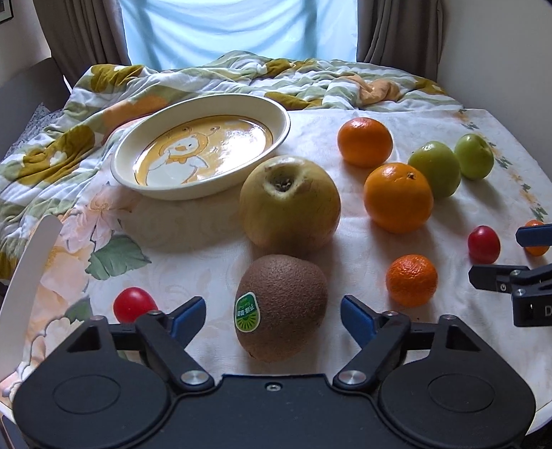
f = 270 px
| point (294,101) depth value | 66.9 centimeters |
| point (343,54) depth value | 126.5 centimeters |
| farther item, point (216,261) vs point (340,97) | Point (340,97) |
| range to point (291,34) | 117.2 centimeters |
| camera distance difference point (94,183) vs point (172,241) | 5.8 centimeters |
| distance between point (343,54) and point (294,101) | 93.5 centimeters |
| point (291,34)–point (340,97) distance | 85.5 centimeters |
